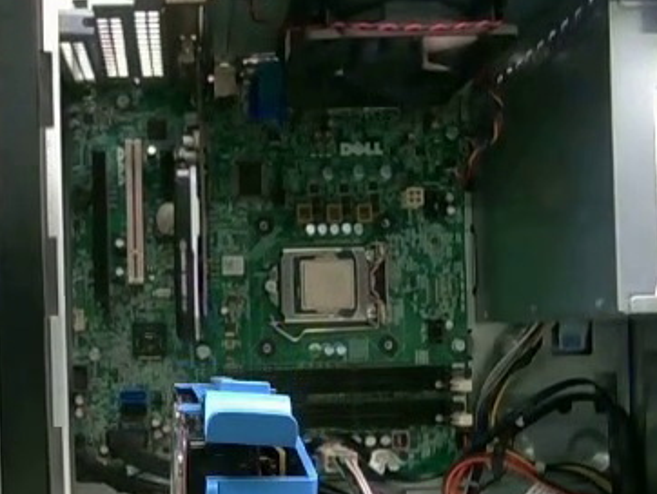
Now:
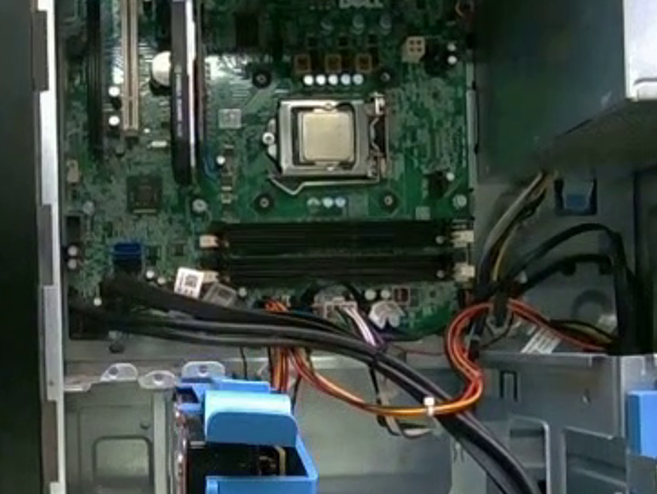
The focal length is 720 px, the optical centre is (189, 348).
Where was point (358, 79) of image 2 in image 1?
[359, 228]
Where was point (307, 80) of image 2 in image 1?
[309, 229]
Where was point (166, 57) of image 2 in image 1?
[170, 208]
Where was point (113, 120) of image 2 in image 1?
[118, 270]
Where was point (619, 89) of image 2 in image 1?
[612, 300]
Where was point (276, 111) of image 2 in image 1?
[279, 259]
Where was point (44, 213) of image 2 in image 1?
[55, 434]
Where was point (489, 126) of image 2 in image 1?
[487, 272]
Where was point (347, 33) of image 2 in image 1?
[348, 180]
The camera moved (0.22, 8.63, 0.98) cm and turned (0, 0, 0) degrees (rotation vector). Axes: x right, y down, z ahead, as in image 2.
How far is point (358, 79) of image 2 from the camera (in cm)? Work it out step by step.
Same point in image 1: (359, 228)
Lens distortion: small
Without the rotation = (359, 228) rotated by (0, 0, 0) degrees = (359, 228)
Disparity in y = 228 - 79 = 149 px
Pixels from centre = 228 - 348 = -120 px
Depth = (focal length * move down - pixels from centre * move ahead) / disparity = (720 * 8.63 - (-120) * 0.98) / 149 = (6213.6 - (-117.6)) / 149 = 6331.2 / 149 = 42.5 cm
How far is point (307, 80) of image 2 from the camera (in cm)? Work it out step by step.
Same point in image 1: (309, 229)
Lens distortion: small
Without the rotation = (309, 229) rotated by (0, 0, 0) degrees = (309, 229)
Disparity in y = 229 - 80 = 149 px
Pixels from centre = 229 - 348 = -119 px
Depth = (focal length * move down - pixels from centre * move ahead) / disparity = (720 * 8.63 - (-119) * 0.98) / 149 = (6213.6 - (-116.62)) / 149 = 6330.22 / 149 = 42.5 cm
